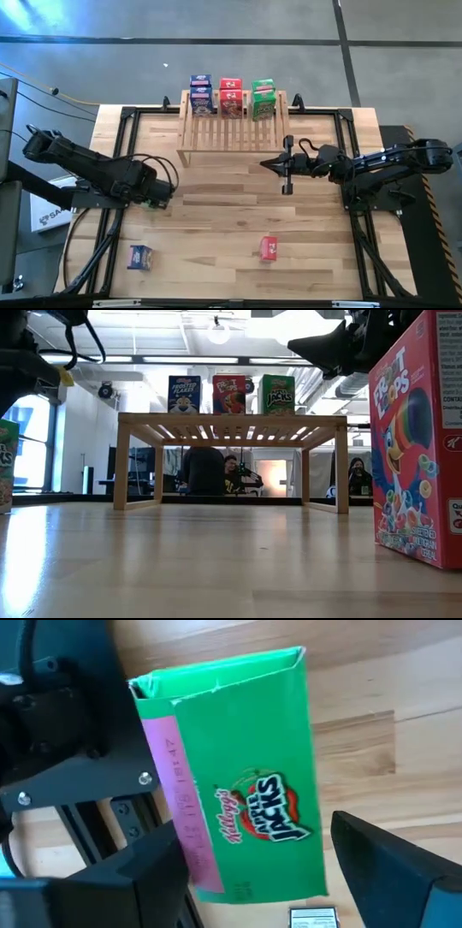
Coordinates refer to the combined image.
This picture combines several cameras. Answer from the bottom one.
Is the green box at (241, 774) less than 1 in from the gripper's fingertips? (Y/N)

N

